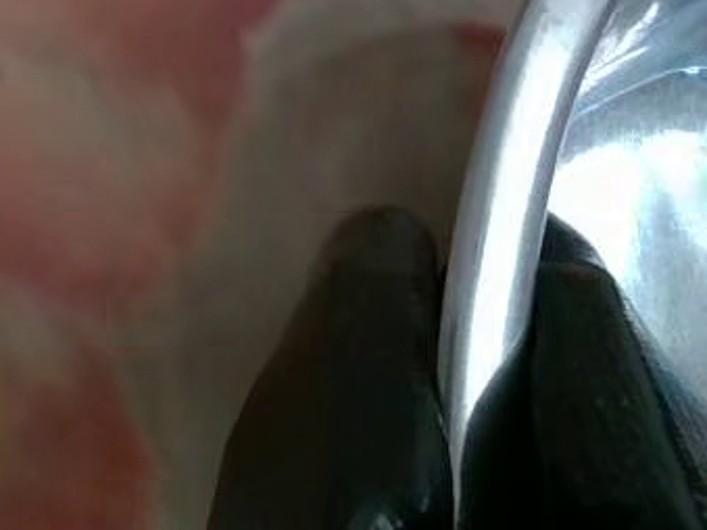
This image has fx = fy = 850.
Of pixel (245, 71) and pixel (630, 332), the camera is farther from pixel (245, 71).
The estimated depth of pixel (566, 86) from the camera is 7.3 cm.
The camera depth at pixel (643, 190) is 14.1 cm.
